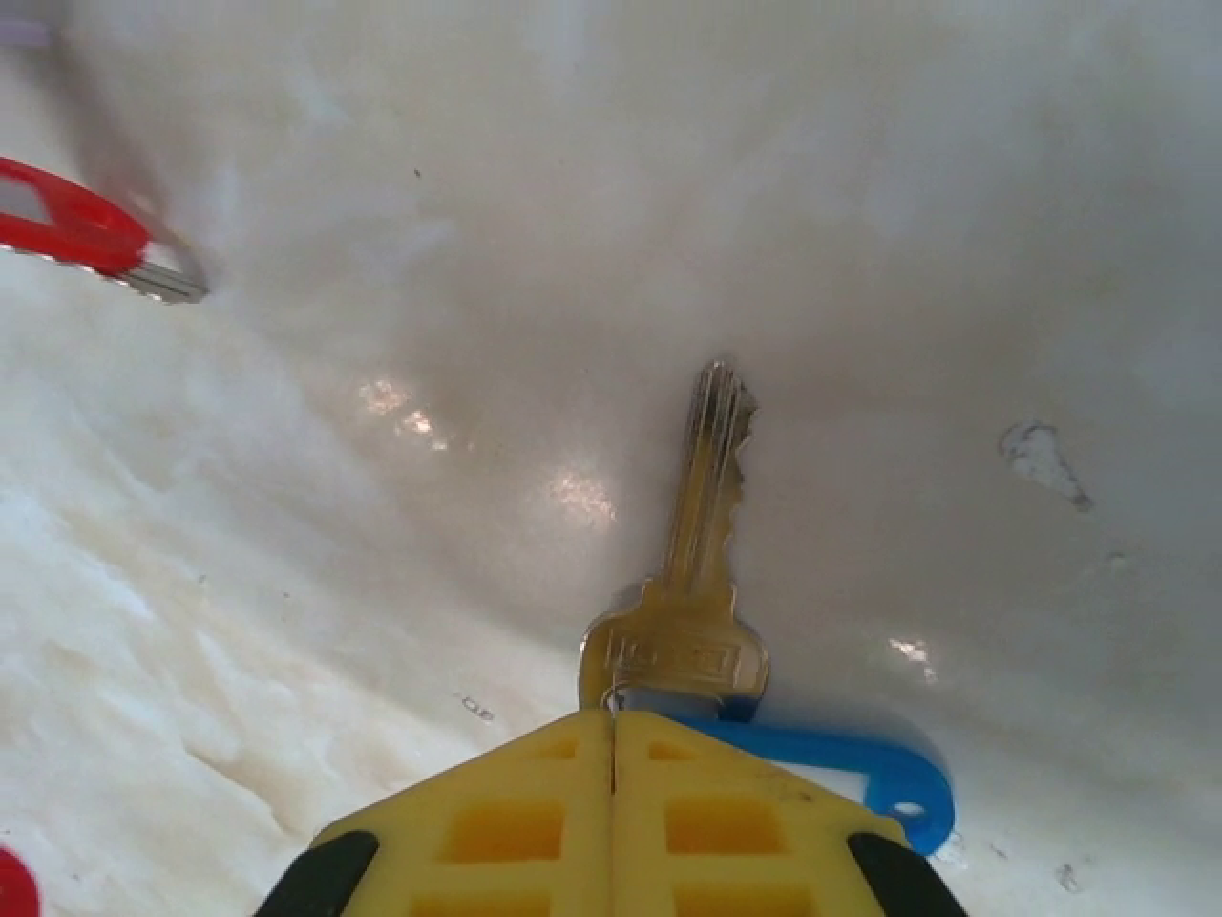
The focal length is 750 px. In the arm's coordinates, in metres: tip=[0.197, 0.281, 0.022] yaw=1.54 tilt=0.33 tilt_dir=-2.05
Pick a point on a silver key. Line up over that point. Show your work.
Silver key: at (697, 574)
Where the gripper would land: (642, 693)
Error right in the image: about 0.006 m
Error up in the image: about 0.018 m
Image right, in the arm's axes = (cos(yaw), sin(yaw)) = (cos(1.54), sin(1.54)) = (0.031, 1.000)
Image up, in the arm's axes = (-sin(yaw), cos(yaw)) = (-1.000, 0.031)
Move = error right * image right + error up * image up = 0.006 * (0.031, 1.000) + 0.018 * (-1.000, 0.031) = (-0.018, 0.007) m
Target = tip + move = (0.197, 0.281) + (-0.018, 0.007) = (0.179, 0.288) m
Length of the move = sqrt((-0.018)^2 + 0.007^2) = 0.019 m
Lined up to begin with (within 0.02 m)? 0.019 < 0.02, so yes
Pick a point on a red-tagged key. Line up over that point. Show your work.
Red-tagged key: at (86, 226)
Where the gripper would land: (642, 693)
Error right in the image: about -0.072 m
Error up in the image: about 0.063 m
Image right, in the arm's axes = (cos(yaw), sin(yaw)) = (cos(1.54), sin(1.54)) = (0.031, 1.000)
Image up, in the arm's axes = (-sin(yaw), cos(yaw)) = (-1.000, 0.031)
Move = error right * image right + error up * image up = -0.072 * (0.031, 1.000) + 0.063 * (-1.000, 0.031) = (-0.065, -0.070) m
Target = tip + move = (0.197, 0.281) + (-0.065, -0.070) = (0.132, 0.211) m
Length of the move = sqrt((-0.065)^2 + (-0.070)^2) = 0.096 m
Lined up to begin with (within 0.02 m)? 0.096 >= 0.02, so no
